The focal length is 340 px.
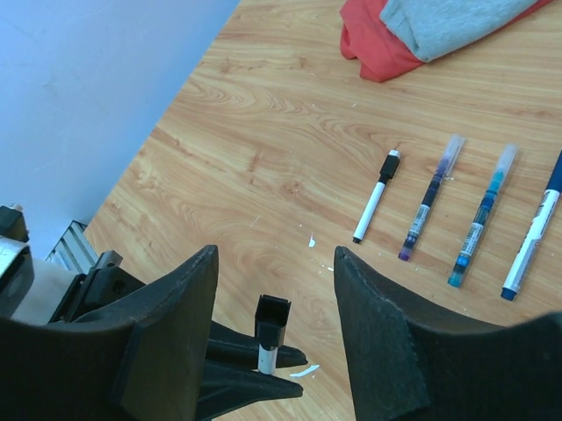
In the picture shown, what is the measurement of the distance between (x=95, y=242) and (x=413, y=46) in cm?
62.7

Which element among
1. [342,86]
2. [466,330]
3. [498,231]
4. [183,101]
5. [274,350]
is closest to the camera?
[466,330]

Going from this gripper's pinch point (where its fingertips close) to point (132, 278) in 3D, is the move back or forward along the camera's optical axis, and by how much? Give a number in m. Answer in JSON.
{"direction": "forward", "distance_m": 0.031}

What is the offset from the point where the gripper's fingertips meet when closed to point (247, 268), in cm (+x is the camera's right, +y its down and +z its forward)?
(-3.3, 5.7, 28.2)

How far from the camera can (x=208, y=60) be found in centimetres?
70.2

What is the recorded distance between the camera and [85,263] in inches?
25.25

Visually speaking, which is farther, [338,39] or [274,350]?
[338,39]

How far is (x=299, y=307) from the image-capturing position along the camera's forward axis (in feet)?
1.219

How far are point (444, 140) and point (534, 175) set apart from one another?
0.089 meters

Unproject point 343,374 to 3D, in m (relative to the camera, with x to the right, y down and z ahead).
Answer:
(0.061, 0.157, 0.319)

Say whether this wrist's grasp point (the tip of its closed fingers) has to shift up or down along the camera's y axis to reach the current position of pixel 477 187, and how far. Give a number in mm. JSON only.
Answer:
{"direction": "up", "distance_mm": 40}

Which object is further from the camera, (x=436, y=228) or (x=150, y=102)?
(x=150, y=102)

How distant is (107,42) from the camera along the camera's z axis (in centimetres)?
64.4

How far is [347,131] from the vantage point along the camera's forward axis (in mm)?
435

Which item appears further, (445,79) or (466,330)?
(445,79)

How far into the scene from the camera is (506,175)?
0.307 metres

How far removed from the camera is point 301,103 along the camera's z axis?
0.501 meters

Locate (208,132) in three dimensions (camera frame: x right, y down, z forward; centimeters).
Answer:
(-12.3, -13.4, 59.8)

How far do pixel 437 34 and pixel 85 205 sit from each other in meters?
0.716

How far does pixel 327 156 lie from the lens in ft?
1.430

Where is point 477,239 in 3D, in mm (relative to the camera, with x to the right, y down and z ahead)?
(174, 27, 298)

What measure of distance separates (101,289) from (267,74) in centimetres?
49.4

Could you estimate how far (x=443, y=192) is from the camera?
0.338m

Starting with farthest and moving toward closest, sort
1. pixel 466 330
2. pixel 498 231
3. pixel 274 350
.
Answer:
pixel 498 231 → pixel 274 350 → pixel 466 330

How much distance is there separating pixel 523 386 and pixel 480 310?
287 millimetres

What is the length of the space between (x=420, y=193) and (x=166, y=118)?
1.766 feet

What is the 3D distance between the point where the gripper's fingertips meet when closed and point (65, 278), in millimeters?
109
